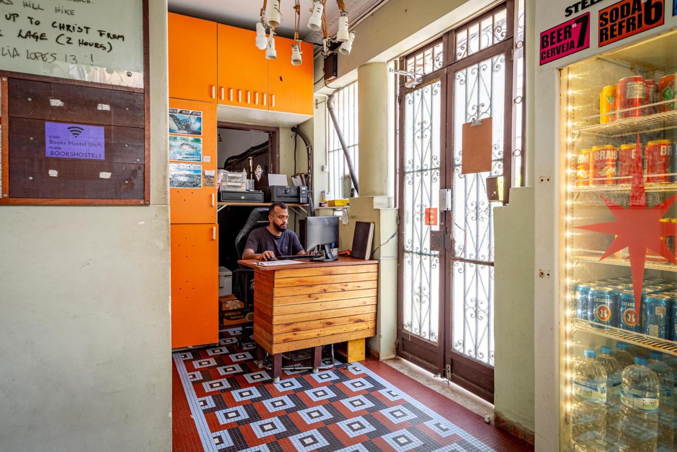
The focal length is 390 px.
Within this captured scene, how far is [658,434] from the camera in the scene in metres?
1.67

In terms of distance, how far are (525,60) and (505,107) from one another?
315 mm

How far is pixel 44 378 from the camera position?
1640mm

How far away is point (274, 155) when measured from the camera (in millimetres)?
5254

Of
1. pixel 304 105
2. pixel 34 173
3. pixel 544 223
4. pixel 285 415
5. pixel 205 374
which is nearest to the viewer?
pixel 34 173

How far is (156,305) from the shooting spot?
1.82 meters

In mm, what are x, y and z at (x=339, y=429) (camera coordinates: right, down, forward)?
(6, 1289, 2494)

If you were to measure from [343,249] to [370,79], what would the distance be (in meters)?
1.72

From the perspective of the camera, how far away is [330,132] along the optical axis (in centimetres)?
494

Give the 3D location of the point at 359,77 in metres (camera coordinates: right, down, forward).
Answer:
(0.21, -1.48, 3.93)

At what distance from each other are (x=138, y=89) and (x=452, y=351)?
9.09 feet

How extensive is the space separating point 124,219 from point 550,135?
6.58 ft

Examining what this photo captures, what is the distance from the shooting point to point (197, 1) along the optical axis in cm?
392

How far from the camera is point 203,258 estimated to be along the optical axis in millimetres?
3967

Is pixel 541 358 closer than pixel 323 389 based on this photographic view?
Yes

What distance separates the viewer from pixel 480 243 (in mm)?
2908

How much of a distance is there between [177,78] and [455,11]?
8.70 feet

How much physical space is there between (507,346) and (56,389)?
239 centimetres

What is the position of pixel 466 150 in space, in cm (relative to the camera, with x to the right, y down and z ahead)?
(95, -56, 294)

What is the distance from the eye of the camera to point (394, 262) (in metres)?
3.75

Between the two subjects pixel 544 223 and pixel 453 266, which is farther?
pixel 453 266

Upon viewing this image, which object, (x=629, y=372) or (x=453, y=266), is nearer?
(x=629, y=372)

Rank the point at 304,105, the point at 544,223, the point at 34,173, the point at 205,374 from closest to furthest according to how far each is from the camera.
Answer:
the point at 34,173, the point at 544,223, the point at 205,374, the point at 304,105
